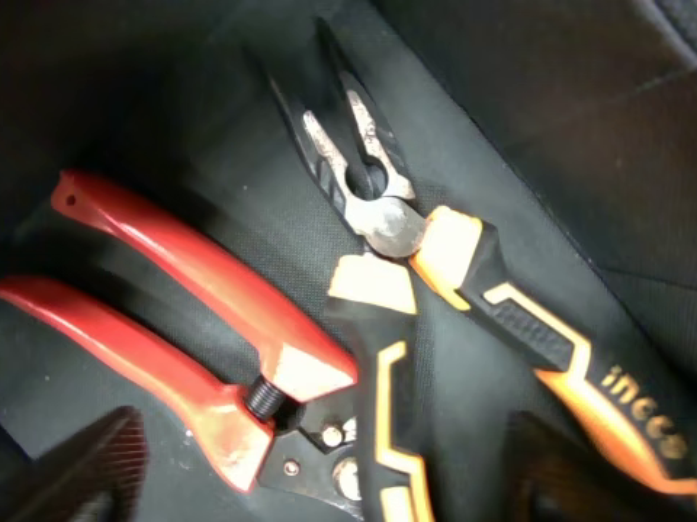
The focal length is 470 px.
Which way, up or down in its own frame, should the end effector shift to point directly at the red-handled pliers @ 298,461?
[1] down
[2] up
1
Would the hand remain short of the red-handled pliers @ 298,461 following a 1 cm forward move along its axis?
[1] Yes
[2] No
1
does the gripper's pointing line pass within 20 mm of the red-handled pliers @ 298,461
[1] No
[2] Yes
1
